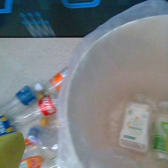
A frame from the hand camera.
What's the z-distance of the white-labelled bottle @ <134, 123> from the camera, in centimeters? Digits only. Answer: 37.5
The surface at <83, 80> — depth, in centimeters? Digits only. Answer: 24.0
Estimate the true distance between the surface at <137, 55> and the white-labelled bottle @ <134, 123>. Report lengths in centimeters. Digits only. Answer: 18.3
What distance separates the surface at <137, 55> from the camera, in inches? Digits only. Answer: 11.9
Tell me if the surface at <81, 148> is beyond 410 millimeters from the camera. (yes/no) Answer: no
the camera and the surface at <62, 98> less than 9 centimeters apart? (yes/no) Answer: no
